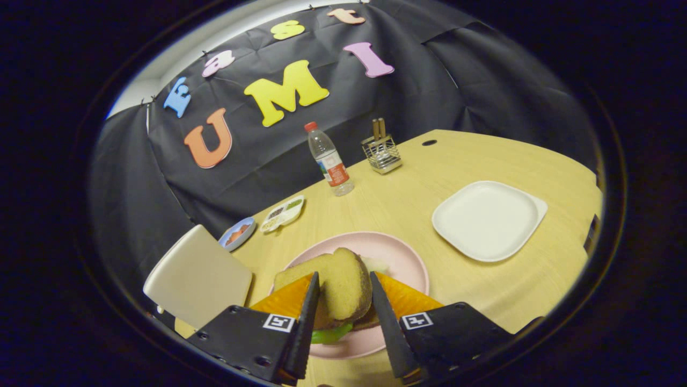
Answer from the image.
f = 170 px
Input: Could you estimate how far the top slice seen at (343, 287) is from the camera (cm)? Number only.
Output: 11.6
Input: What's nearer the camera in this picture, the bottle seen at (329, 159) or the empty white tray seen at (488, 220)?
Output: empty white tray
Input: what is distance of the pink plate seen at (400, 258) to the camera
Report lengths in cm. Number only.
Output: 18.2
